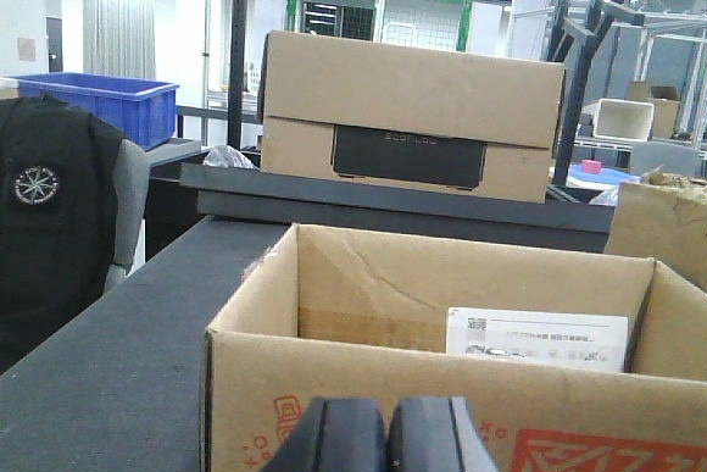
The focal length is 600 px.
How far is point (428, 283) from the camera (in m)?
0.375
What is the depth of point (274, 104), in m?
0.976
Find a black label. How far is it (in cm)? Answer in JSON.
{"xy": [363, 151], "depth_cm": 99.7}
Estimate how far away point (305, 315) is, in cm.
39.6
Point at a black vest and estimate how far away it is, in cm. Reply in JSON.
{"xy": [57, 151], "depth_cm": 107.9}
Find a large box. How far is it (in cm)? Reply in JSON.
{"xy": [354, 110], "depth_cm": 97.0}
